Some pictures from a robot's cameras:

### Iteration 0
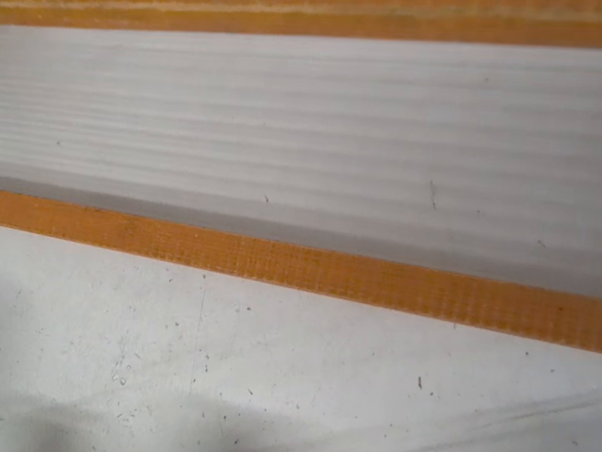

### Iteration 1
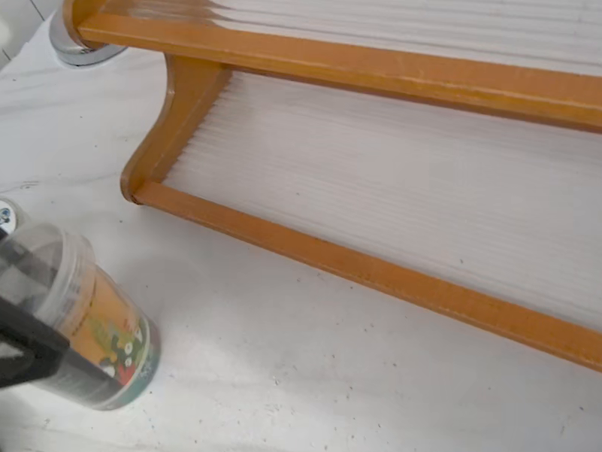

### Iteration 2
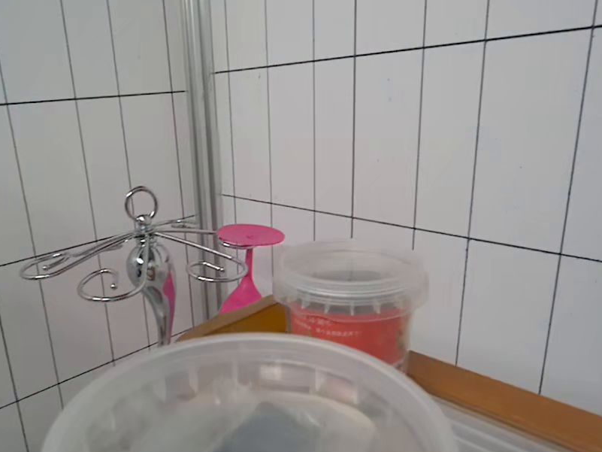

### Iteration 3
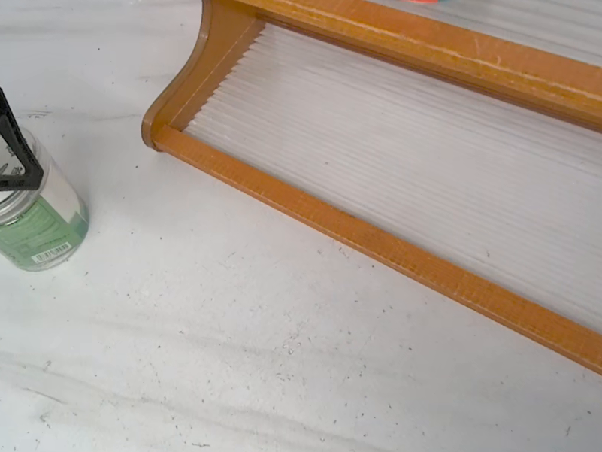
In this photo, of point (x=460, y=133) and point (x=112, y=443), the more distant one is point (x=460, y=133).
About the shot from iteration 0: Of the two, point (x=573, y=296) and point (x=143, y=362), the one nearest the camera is point (x=573, y=296).
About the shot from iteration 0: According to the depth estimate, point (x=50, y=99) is 32.2 cm from the camera.
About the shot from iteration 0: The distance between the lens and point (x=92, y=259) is 29.0 cm.
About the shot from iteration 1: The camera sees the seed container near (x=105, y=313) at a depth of 30.5 cm.
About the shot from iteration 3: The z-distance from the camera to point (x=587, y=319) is 35.5 cm.
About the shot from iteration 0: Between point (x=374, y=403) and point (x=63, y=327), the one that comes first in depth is point (x=374, y=403).
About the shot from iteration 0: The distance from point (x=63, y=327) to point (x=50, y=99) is 14.0 cm.
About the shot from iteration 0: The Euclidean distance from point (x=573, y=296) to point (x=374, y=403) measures 9.6 cm.
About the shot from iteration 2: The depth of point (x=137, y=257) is 50.4 cm.
